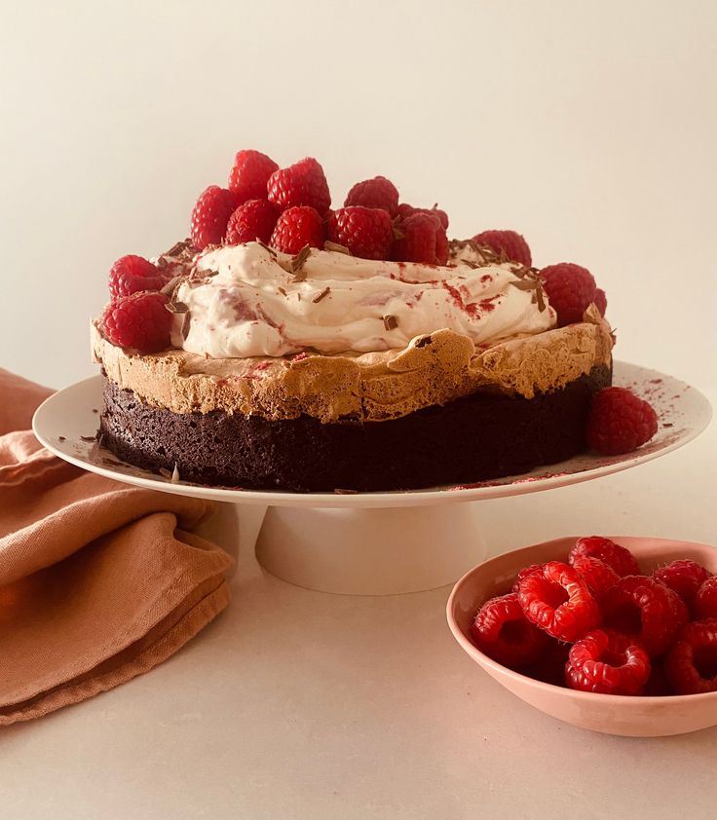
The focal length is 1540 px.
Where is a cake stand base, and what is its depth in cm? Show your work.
Pixel: (369, 548)
Endpoints: (256, 548), (484, 546)
Size in pixels = √((484 - 256)² + (548 - 546)²) = 228 px
Real size ≈ 9.8 cm
Depth = focal length · real size / size in pixels = 1540 · 9.8 / 228 = 66.2 cm
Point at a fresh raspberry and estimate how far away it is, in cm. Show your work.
Pixel: (558, 602)
Endpoints: (529, 575), (589, 629)
Size in pixels = √((589 - 529)² + (629 - 575)²) = 81 px
Real size ≈ 2.8 cm
Depth = focal length · real size / size in pixels = 1540 · 2.8 / 81 = 53.2 cm
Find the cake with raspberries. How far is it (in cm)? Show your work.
Pixel: (345, 345)
Endpoints: (92, 333), (610, 356)
Size in pixels = √((610 - 92)² + (356 - 333)²) = 519 px
Real size ≈ 21.8 cm
Depth = focal length · real size / size in pixels = 1540 · 21.8 / 519 = 64.7 cm
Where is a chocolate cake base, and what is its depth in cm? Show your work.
Pixel: (358, 444)
Endpoints: (112, 448), (584, 432)
Size in pixels = √((584 - 112)² + (448 - 432)²) = 472 px
Real size ≈ 19.5 cm
Depth = focal length · real size / size in pixels = 1540 · 19.5 / 472 = 63.6 cm
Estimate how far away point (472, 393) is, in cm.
63.6
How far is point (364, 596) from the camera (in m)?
0.66
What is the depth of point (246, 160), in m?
0.70
